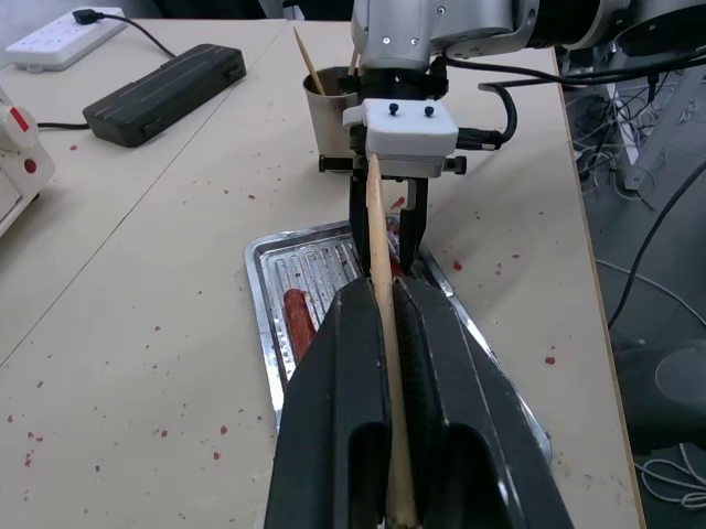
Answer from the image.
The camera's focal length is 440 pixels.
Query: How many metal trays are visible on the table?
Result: One
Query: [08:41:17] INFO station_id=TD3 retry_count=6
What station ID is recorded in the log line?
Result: TD3
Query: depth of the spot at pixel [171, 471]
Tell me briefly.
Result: That's 23.1 cm.
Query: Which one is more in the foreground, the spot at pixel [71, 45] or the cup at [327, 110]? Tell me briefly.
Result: Should be the cup at [327, 110].
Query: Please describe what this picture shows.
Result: A black gripper holds a wooden stick above a metal tray containing a reddish, sausage-like item, with another robotic arm opposite it on a pale table scattered with red specks.
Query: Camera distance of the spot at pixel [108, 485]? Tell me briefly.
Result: It's 22.9 cm away.
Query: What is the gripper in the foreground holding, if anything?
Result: A pointed wooden stick
